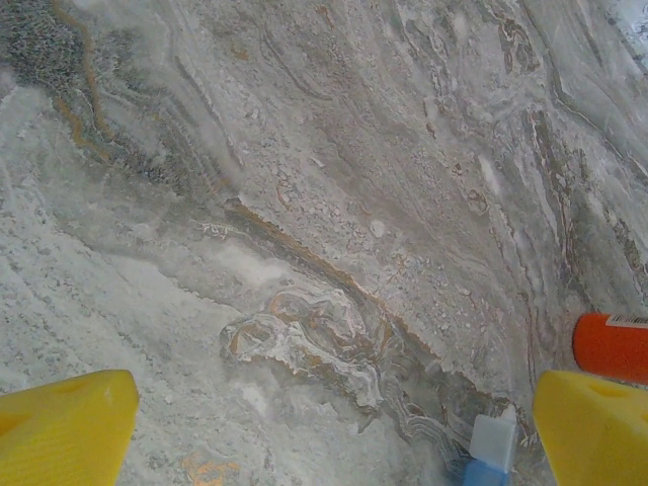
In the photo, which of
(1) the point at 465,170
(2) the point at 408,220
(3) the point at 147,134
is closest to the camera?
(3) the point at 147,134

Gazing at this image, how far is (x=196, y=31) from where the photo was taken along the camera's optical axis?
189 mm

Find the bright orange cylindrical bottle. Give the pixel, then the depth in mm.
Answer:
(613,347), 312 mm

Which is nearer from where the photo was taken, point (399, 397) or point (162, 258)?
point (162, 258)

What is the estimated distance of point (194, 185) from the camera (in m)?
0.18

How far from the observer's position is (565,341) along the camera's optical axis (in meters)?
0.33

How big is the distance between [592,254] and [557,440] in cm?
34.6

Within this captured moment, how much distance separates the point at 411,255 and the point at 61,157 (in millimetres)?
189

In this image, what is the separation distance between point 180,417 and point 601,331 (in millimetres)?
325

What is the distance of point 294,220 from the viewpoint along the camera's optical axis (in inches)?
8.27

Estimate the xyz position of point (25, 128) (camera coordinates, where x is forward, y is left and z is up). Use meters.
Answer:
(0.153, 0.118, 0.045)

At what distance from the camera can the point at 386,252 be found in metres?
0.24

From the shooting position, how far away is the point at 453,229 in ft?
0.89

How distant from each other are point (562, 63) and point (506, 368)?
0.28 m

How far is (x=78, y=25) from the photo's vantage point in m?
0.16

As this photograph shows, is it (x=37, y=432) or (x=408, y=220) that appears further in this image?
(x=408, y=220)

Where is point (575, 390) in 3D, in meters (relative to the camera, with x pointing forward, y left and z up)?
(0.077, -0.048, -0.029)

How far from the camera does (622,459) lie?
6.6 cm
